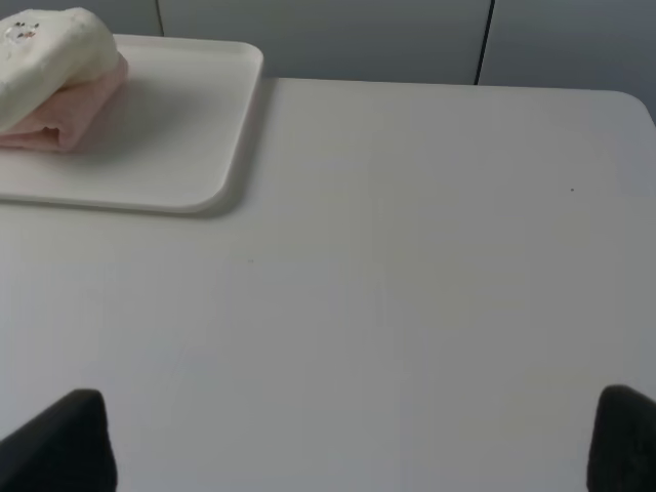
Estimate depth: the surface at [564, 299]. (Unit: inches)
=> Approximately 18.0 in.
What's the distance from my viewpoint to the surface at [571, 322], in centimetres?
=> Its depth is about 44.4 cm.
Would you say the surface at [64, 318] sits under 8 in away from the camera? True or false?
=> False.
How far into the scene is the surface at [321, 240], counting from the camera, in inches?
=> About 19.1 in.
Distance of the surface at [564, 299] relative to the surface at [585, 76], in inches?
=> 14.1 in or so.
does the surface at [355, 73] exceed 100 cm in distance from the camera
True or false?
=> False.
